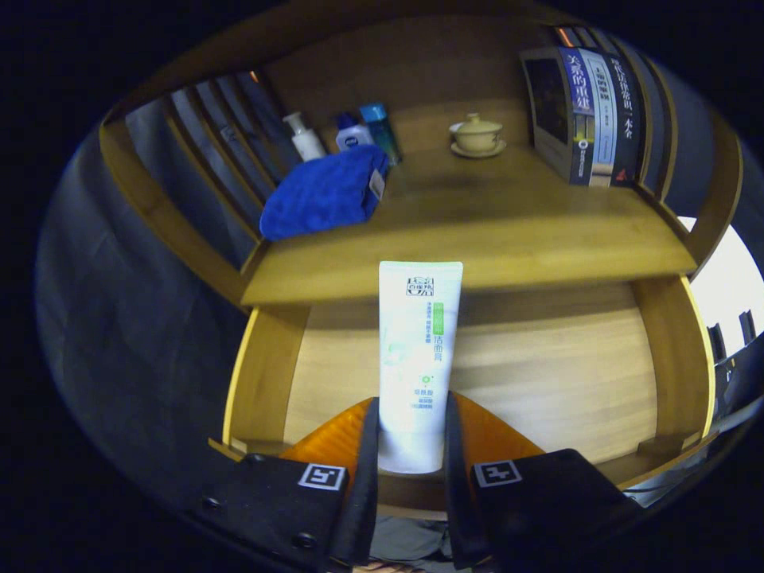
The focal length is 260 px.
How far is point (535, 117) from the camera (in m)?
0.304
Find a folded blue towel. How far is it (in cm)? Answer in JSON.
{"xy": [326, 192], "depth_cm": 29.9}
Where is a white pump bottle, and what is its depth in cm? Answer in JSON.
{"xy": [305, 137], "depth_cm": 36.4}
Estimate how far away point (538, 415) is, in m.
0.238
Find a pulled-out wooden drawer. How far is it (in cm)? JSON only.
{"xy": [533, 382], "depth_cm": 26.2}
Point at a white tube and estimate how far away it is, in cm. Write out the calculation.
Position in the image: (416, 359)
Edges: (379, 367), (452, 368)
Apparent span = √((452 − 379)² + (368 − 367)²) = 73 px
Actual span ≈ 3.5 cm
Distance = focal length × actual span / apparent span = 260 × 3.5 / 73 = 12.5 cm
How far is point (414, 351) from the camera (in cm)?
11.8
